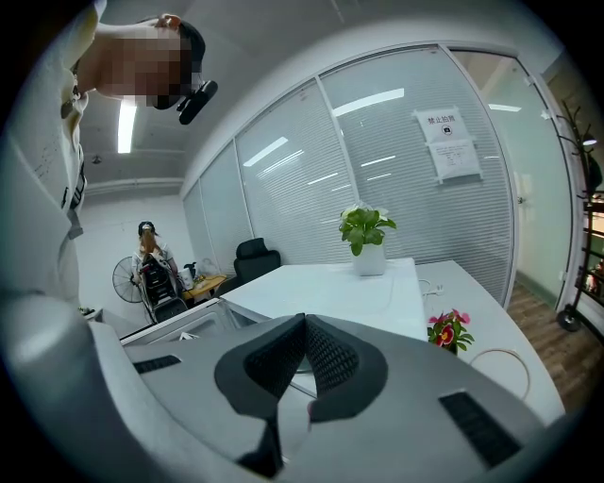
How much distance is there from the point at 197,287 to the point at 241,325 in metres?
1.654

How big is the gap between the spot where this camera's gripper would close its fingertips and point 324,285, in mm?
200

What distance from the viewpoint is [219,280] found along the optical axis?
1.765 metres

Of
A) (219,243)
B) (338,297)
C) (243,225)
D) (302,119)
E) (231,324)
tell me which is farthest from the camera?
(219,243)

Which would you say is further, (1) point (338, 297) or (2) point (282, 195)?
(2) point (282, 195)

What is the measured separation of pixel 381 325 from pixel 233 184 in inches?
74.48

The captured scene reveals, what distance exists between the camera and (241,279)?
4.738 feet

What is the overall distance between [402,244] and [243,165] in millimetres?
1725

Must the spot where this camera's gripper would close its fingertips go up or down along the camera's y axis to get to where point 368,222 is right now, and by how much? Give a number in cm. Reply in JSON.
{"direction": "up", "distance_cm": 8.7}

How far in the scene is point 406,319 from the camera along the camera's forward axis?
5.35 inches

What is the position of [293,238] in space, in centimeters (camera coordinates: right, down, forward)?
(-10.3, -2.6, 129.1)

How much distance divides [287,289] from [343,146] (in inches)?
40.66

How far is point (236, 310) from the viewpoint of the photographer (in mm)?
310

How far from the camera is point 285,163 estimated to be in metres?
1.171

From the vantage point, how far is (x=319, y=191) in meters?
1.078

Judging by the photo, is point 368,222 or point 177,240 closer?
point 368,222

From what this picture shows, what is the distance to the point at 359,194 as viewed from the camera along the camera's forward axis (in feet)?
3.064

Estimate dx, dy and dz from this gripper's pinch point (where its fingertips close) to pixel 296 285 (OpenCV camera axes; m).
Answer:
(-0.011, 0.053, 0.225)

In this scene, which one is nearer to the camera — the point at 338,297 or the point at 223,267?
the point at 338,297

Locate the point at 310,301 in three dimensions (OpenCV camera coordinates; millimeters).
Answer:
(12, 107, 242)

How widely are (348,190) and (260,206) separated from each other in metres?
0.884

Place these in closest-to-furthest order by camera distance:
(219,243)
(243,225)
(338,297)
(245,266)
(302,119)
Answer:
(338,297) < (302,119) < (245,266) < (243,225) < (219,243)

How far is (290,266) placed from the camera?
540 millimetres

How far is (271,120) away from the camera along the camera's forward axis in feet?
3.758

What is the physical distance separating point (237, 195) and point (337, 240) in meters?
1.280

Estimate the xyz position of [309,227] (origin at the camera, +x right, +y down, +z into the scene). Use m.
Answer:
(0.040, -0.112, 1.189)

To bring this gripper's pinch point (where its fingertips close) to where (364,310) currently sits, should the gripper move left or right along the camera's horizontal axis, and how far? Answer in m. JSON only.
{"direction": "right", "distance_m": 0.091}
